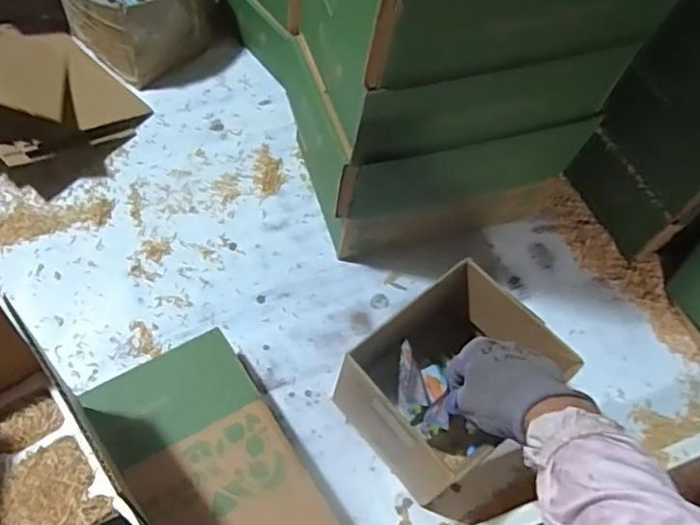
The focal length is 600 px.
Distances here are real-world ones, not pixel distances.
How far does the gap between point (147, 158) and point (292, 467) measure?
0.458m

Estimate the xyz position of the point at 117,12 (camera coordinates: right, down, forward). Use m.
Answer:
(-0.285, -0.305, 0.724)

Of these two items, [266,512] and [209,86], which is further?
[209,86]

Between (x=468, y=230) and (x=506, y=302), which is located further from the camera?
(x=468, y=230)

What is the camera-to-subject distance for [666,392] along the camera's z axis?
27.14 inches

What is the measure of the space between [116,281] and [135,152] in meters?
0.191

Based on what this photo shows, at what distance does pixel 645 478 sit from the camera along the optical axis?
1.216 feet

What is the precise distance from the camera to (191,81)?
855 mm

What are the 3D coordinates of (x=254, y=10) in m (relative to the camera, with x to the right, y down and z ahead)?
(-0.130, -0.333, 0.813)

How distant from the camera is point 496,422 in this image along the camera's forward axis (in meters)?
0.448

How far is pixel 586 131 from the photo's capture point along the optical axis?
0.650 m

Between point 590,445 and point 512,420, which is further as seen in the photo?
point 512,420

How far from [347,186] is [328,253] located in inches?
5.44

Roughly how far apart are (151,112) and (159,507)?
536mm

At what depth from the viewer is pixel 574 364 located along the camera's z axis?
0.553m

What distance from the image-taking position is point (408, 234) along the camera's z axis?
71.3 centimetres

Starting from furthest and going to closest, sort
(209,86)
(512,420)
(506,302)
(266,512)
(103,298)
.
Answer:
(209,86), (103,298), (506,302), (266,512), (512,420)

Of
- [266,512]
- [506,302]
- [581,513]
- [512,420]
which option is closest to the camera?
[581,513]

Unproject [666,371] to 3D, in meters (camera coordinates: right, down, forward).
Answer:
(0.337, 0.120, 0.703)

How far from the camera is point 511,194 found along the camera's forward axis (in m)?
0.702

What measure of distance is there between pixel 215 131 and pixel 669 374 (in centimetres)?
61.0

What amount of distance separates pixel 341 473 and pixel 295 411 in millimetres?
78

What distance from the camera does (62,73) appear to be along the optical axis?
0.775 metres
